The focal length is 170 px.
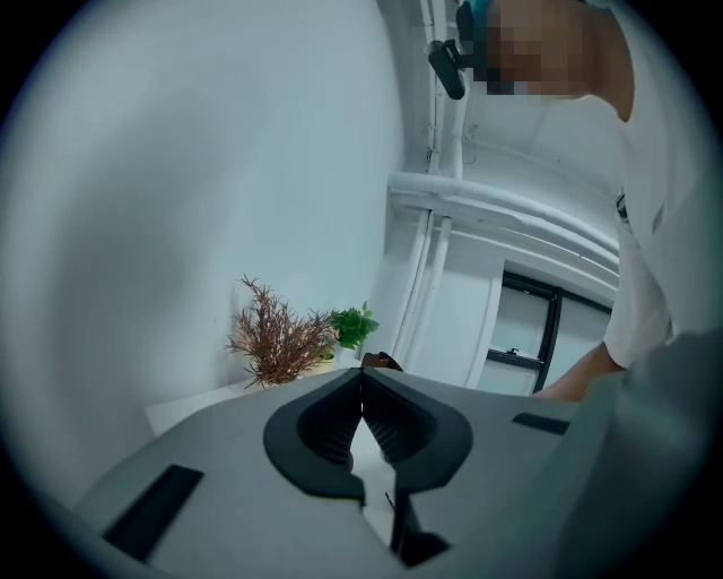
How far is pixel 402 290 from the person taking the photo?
1.357 meters

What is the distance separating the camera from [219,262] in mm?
292

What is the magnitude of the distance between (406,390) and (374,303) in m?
1.543

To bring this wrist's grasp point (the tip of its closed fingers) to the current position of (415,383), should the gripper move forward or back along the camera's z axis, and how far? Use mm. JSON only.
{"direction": "back", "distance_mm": 27}

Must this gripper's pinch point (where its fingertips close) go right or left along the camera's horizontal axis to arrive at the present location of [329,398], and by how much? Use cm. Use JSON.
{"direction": "left", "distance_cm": 2.3}

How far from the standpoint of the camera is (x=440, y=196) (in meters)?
1.225

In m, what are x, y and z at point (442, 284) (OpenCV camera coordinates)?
(0.740, -0.032, 1.454)

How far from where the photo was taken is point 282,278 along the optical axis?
19.00 inches

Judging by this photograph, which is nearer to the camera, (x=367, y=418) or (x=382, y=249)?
(x=367, y=418)

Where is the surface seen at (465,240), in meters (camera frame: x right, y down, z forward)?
(1.010, -0.457, 1.451)

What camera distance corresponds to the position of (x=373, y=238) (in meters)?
1.201

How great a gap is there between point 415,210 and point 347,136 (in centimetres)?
111.8

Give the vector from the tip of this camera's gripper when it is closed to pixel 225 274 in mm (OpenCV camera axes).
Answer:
(-297, -83, 200)

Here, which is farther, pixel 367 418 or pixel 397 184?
pixel 397 184

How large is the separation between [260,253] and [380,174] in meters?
0.982

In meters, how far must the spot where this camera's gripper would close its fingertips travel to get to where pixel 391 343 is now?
1.277

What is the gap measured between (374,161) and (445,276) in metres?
1.113

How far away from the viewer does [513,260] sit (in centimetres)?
130.1

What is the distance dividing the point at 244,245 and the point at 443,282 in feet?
4.947

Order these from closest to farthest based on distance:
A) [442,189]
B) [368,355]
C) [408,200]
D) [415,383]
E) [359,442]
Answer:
1. [415,383]
2. [359,442]
3. [368,355]
4. [442,189]
5. [408,200]

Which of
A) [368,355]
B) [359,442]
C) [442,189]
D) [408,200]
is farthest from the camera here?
[408,200]

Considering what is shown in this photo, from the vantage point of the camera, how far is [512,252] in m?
1.311

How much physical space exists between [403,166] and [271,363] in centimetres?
198.9

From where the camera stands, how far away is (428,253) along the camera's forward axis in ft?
4.605

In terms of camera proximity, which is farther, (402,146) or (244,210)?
(402,146)

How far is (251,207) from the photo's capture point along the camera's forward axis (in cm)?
32.6

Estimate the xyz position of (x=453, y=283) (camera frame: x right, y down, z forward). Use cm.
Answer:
(84.3, -4.2, 143.1)
